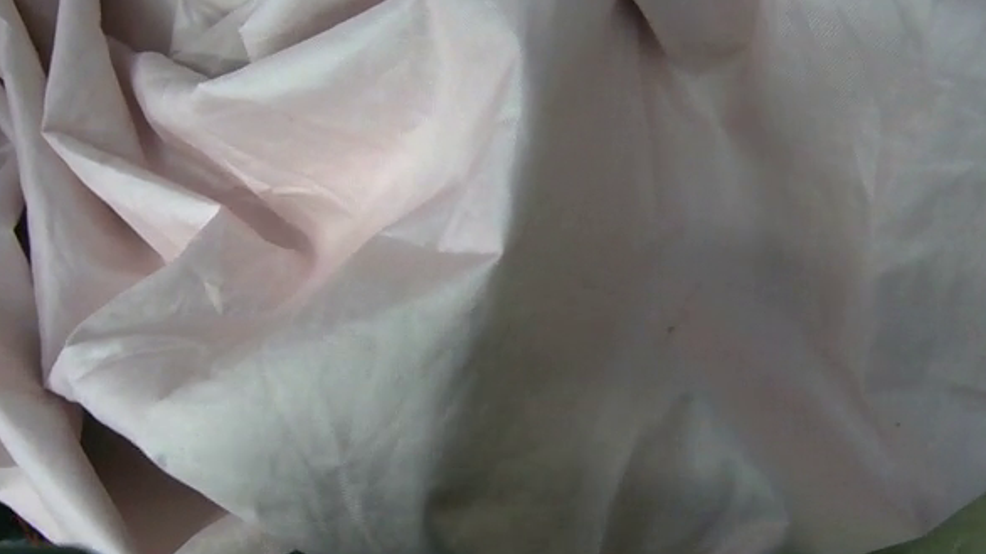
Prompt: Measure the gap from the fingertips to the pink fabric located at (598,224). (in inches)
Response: The gap from the gripper tips to the pink fabric located at (598,224) is around 2.8 inches.

